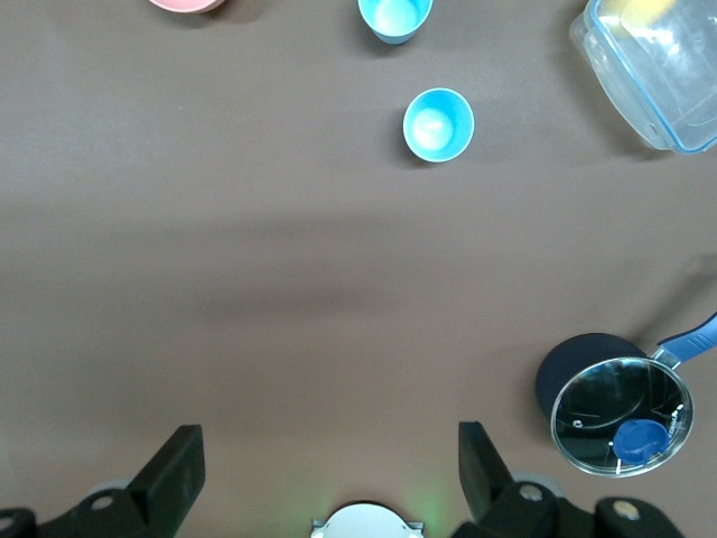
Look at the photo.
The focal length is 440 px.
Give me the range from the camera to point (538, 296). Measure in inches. 23.2 in
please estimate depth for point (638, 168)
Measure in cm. 53.5 cm
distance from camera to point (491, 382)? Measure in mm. 627 mm
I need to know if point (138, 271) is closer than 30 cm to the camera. no
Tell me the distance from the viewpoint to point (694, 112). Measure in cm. 46.5 cm
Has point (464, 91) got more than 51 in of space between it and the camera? no
